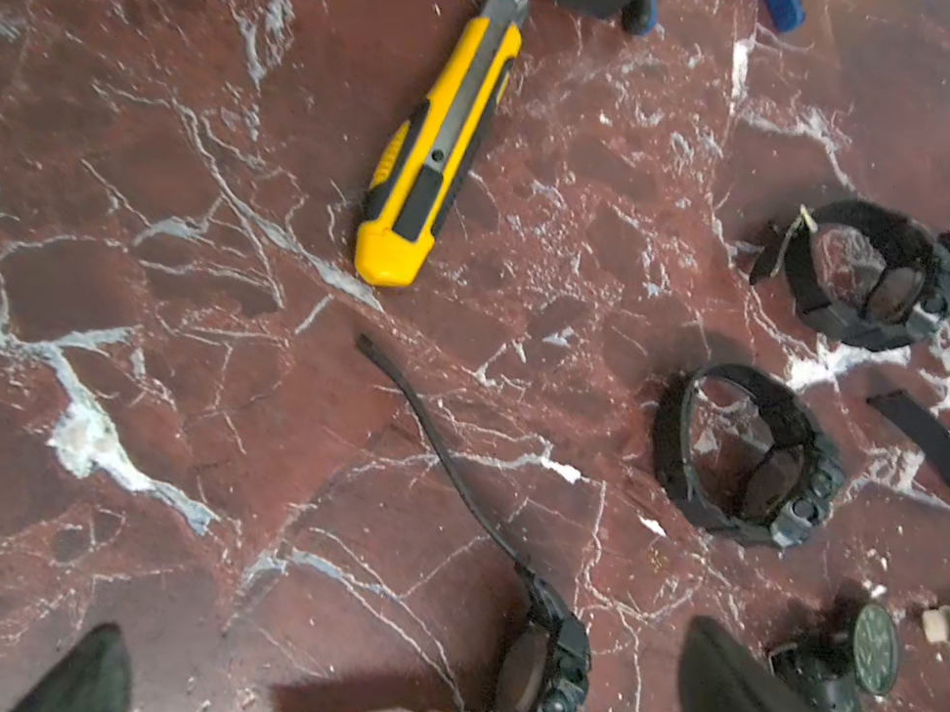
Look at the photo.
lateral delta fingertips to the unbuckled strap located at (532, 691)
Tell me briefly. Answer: Looks like 4.7 centimetres to the right.
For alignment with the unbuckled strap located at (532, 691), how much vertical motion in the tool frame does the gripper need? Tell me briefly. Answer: Roughly 14.4 centimetres down.
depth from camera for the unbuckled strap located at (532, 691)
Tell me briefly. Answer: 23.6 centimetres.
